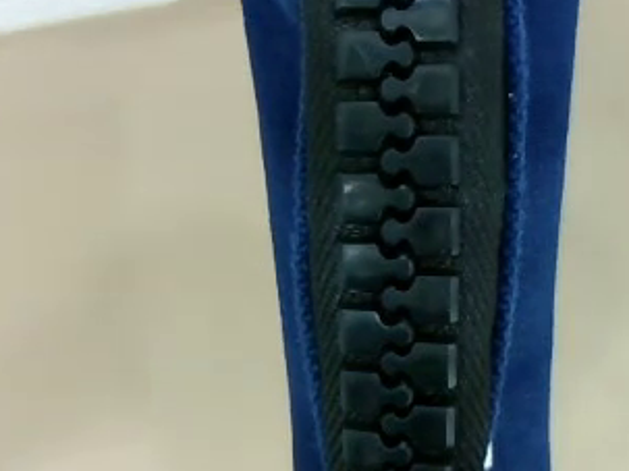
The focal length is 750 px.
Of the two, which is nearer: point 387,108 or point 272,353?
point 387,108

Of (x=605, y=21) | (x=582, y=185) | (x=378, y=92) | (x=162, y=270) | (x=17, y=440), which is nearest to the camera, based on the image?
(x=378, y=92)

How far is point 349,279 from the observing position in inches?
2.96

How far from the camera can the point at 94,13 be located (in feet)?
1.095

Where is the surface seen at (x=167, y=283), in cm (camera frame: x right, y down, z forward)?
(-7.4, 2.4, 37.4)

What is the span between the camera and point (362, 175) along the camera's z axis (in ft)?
0.240

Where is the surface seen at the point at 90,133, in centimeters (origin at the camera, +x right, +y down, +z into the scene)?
(-10.9, -4.9, 35.3)

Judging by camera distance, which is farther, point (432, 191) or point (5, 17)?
point (5, 17)

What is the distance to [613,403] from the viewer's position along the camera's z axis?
0.382m

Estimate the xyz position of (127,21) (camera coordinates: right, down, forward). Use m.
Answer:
(-0.088, -0.098, 0.334)

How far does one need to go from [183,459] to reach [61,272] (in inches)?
4.88

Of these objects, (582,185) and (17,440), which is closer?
(582,185)

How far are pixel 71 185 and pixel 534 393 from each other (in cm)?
28.2

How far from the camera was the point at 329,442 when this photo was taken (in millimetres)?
81

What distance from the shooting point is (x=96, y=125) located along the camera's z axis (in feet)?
1.151

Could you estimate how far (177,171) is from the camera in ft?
1.167

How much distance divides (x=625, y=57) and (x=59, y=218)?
28.6 cm

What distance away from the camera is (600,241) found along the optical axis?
352mm

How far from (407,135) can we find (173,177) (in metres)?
0.295

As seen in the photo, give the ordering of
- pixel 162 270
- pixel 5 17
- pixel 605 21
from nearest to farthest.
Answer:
pixel 5 17 < pixel 605 21 < pixel 162 270

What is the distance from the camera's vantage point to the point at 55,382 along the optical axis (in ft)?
1.306
